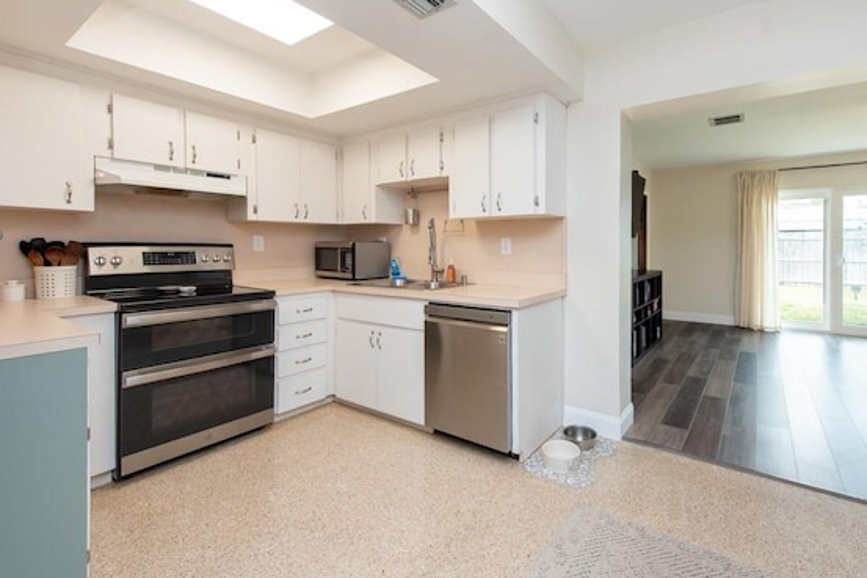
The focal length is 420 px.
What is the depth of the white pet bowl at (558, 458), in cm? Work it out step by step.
Edge pixels: (541, 454), (580, 454)
Actual size ≈ 21.3 cm
Apparent size = 580 - 541 = 39 px
Depth = focal length × actual size / apparent size = 420 × 21.3 / 39 = 229.4 cm
